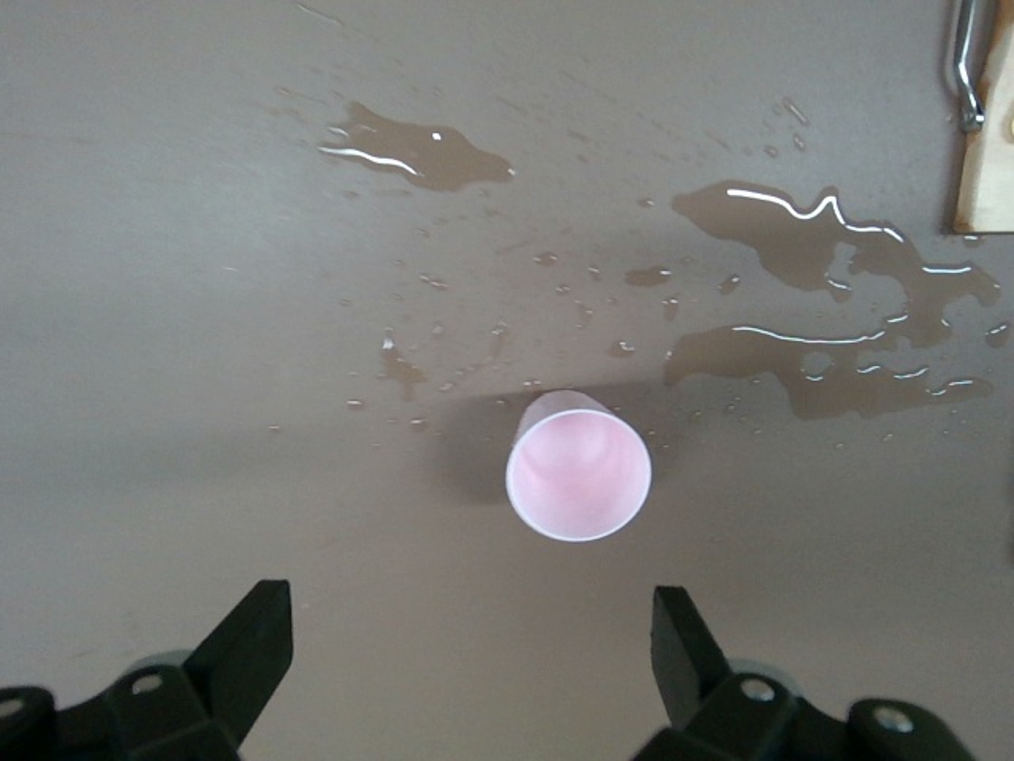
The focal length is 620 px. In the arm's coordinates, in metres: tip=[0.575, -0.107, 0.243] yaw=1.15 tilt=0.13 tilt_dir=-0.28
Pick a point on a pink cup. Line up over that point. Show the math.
Pink cup: pixel (579, 466)
Spot straight below the gripper: (489, 401)
Offset right in the image ≈ 0.058 m
Offset up in the image ≈ -0.045 m
Image right, in the arm's axes = (cos(yaw), sin(yaw)) = (cos(1.15), sin(1.15)) = (0.408, 0.913)
Image up, in the arm's axes = (-sin(yaw), cos(yaw)) = (-0.913, 0.408)
Move = offset right × image right + offset up × image up = 0.058 × (0.408, 0.913) + (-0.045) × (-0.913, 0.408) = (0.065, 0.035) m
New position = tip + move = (0.575, -0.107) + (0.065, 0.035) = (0.640, -0.072) m
Length of the move = √(0.065² + 0.035²) = 0.074 m
Lined up already (within 0.02 m)? 0.074 ≥ 0.02, so no
